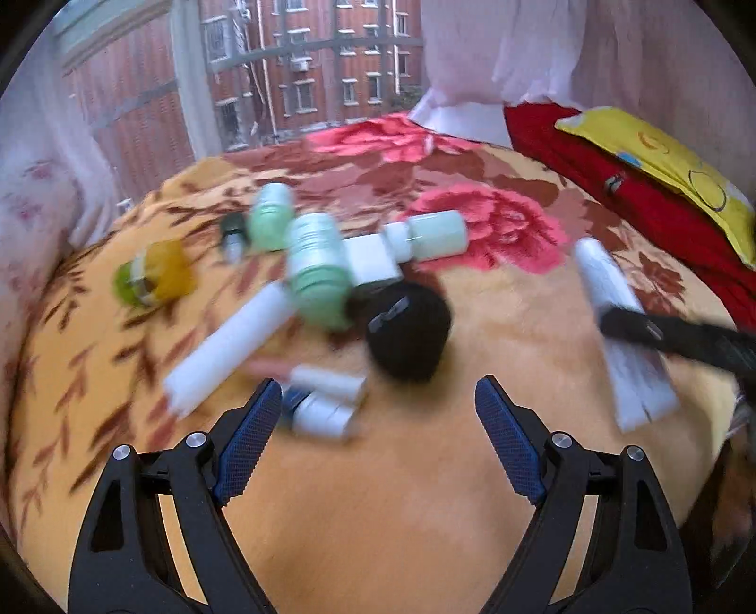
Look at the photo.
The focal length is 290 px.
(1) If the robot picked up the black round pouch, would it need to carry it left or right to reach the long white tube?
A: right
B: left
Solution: B
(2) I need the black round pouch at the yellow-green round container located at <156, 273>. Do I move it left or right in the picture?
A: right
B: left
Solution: B
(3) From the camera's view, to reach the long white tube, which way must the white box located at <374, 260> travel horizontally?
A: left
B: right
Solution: A
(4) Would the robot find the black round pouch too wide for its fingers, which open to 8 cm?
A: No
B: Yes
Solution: A
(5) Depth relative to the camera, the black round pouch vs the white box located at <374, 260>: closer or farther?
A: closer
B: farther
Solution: A
